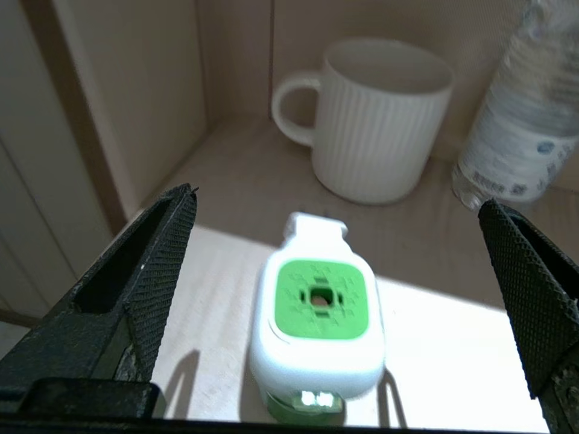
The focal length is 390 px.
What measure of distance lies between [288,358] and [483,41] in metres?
0.260

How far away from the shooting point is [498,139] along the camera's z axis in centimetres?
26.4

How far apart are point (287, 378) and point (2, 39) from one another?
1.606 ft

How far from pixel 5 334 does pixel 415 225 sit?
103.1cm

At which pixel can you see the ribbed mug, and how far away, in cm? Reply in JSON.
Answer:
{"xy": [377, 120], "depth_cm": 25.8}

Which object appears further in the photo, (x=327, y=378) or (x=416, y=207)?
(x=416, y=207)

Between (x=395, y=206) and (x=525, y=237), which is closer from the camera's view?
(x=525, y=237)

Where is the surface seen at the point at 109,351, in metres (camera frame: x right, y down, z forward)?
(-0.032, 0.024, 0.070)

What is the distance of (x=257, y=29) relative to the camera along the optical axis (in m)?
0.314

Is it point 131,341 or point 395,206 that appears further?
point 395,206

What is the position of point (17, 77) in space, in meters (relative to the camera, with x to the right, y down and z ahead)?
(-0.307, -0.158, 0.450)

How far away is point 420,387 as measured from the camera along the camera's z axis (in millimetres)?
221

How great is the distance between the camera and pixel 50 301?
2.555 feet

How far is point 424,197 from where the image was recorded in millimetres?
334

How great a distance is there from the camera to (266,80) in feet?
1.116

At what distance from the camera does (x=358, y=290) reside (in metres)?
0.146

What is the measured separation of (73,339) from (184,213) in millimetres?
49

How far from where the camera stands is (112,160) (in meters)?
0.239
